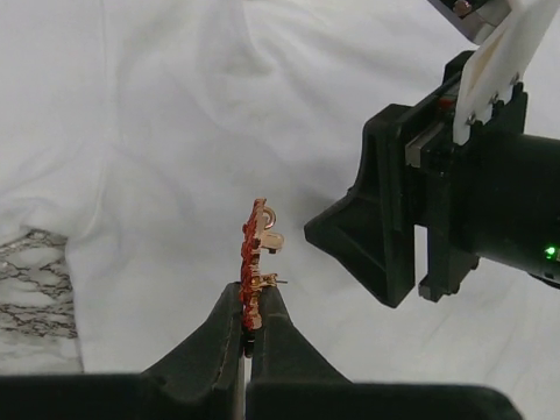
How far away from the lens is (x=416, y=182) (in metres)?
0.194

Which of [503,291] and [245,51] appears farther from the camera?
[503,291]

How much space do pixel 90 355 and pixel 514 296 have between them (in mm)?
343

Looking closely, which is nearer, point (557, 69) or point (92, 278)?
point (92, 278)

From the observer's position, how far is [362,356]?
0.321 m

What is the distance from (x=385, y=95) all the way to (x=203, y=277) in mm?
192

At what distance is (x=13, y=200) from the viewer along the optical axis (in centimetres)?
22.9

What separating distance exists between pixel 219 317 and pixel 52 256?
172mm

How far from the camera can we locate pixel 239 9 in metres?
0.292

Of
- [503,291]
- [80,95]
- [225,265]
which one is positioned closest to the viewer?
[80,95]

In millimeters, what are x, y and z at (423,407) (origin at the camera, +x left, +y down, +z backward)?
(-10, 14, -32)

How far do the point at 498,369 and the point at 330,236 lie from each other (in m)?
0.232

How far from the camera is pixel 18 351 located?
0.232 m

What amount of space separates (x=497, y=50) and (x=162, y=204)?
0.610 ft

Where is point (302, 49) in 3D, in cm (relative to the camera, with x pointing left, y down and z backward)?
(-1.5, -10.8, -31.6)

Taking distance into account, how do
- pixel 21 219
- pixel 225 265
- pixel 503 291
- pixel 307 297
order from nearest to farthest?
pixel 21 219, pixel 225 265, pixel 307 297, pixel 503 291

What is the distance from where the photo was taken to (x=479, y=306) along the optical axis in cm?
37.4

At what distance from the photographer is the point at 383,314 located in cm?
33.2

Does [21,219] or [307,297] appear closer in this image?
[21,219]

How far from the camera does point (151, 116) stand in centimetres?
26.8

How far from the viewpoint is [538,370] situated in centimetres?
40.4

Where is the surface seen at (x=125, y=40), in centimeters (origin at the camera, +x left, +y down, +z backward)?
(8.8, -9.6, -26.2)

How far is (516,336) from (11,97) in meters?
0.416
